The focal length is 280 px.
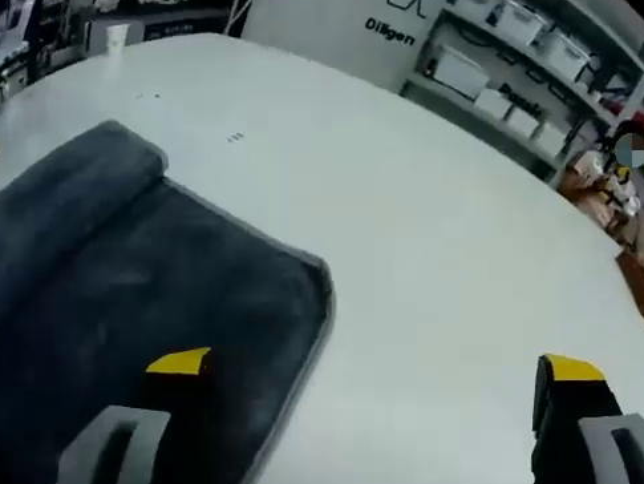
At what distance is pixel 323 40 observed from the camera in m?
2.100

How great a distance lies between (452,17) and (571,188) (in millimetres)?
1722

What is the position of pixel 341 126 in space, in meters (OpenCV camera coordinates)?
(0.030, -0.195, 0.451)

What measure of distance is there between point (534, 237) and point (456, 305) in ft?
0.990

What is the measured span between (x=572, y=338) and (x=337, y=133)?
47.3 cm

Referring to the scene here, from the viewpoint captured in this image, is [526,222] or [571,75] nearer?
[526,222]

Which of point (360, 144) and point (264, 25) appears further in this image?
point (264, 25)

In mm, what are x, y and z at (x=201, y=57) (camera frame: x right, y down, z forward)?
(-335, -458, 563)

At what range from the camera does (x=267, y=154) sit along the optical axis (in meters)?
0.332

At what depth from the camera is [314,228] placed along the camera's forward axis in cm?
26.8

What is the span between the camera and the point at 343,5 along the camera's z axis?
1828 mm

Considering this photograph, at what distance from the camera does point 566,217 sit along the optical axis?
55.5 centimetres

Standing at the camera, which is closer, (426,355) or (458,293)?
(426,355)

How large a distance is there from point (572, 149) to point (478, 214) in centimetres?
249.7

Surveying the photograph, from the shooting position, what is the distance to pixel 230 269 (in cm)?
20.7

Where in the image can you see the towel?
[128, 283]

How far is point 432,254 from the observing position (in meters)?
0.290

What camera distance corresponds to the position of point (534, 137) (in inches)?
63.69
